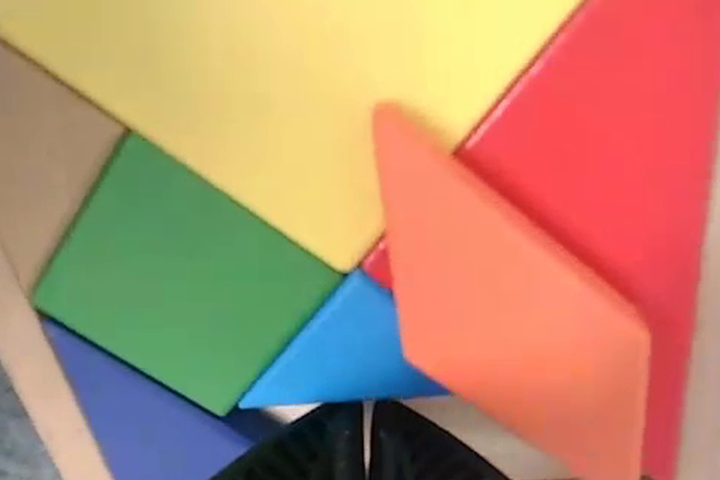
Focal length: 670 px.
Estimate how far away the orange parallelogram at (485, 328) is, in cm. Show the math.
True size ~ 2.8 cm
Opposite edges: (439, 381), (559, 244)
Apparent size = sqrt((559 - 439)**2 + (381 - 244)**2) = 182 px
Depth = focal length * true size / apparent size = 670 * 2.8 / 182 = 10.3 cm
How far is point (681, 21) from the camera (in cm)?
8.4
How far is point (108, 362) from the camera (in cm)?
11.2
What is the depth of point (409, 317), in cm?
9.9
